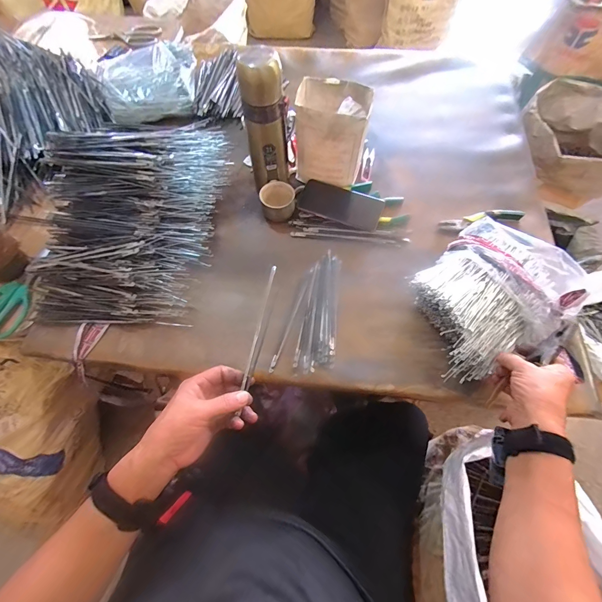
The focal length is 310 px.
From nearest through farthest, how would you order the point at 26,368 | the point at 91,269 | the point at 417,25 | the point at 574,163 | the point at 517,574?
the point at 517,574 < the point at 91,269 < the point at 26,368 < the point at 574,163 < the point at 417,25

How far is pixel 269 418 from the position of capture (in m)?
0.880

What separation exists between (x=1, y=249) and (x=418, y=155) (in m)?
0.781

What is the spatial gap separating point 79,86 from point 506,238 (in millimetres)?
880

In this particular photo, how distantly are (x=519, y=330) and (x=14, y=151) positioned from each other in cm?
92.7

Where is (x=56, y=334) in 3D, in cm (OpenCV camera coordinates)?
(-38.4, 5.2, 48.8)

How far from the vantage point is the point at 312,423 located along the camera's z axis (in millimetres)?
934

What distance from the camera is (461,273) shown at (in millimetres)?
469

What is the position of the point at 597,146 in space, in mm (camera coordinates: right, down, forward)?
(1010, -527, 1059)

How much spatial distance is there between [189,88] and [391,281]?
23.85 inches

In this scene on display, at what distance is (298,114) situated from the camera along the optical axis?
0.498 meters

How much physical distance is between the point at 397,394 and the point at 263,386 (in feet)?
1.536

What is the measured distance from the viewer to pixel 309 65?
2.679ft

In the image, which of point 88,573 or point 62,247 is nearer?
point 88,573

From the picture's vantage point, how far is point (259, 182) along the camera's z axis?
57.6cm

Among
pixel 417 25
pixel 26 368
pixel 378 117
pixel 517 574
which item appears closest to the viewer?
pixel 517 574

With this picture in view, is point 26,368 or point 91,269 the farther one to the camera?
point 26,368

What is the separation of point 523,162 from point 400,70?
0.381 m

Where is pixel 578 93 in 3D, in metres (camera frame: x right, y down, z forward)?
(0.917, -0.685, 1.026)

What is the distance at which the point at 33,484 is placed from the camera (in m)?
0.717

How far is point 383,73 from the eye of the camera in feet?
2.536

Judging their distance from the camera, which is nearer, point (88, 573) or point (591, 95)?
point (88, 573)

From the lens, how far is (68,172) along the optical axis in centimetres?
50.0
